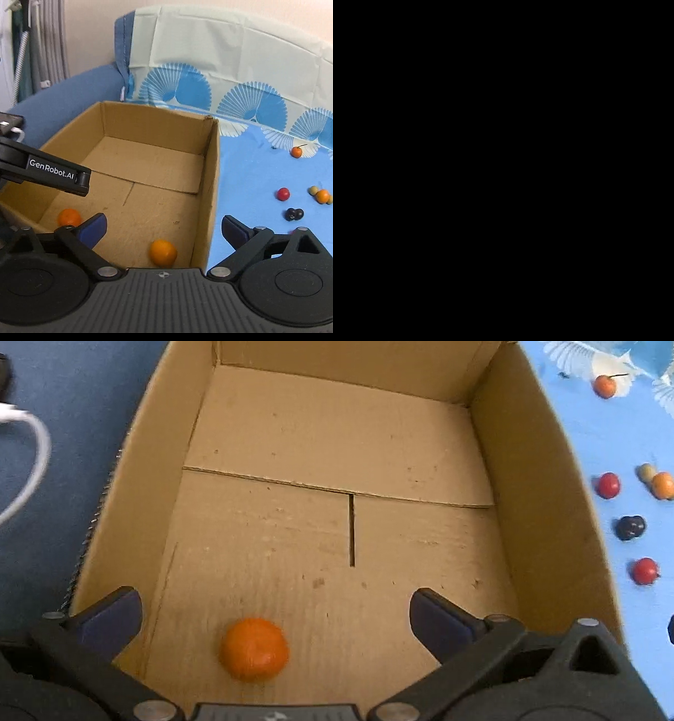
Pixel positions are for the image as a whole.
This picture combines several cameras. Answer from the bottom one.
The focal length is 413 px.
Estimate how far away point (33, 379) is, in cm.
20.7
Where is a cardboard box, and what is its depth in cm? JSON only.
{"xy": [528, 431], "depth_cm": 28.9}
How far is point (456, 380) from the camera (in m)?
0.371
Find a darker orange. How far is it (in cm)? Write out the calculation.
Pixel: (254, 648)
Edge pixels: (217, 649), (290, 649)
Apparent size = 290 - 217 = 73 px
True size ≈ 4.2 cm
Distance = focal length * true size / apparent size = 413 * 4.2 / 73 = 23.8 cm
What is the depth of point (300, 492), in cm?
32.0
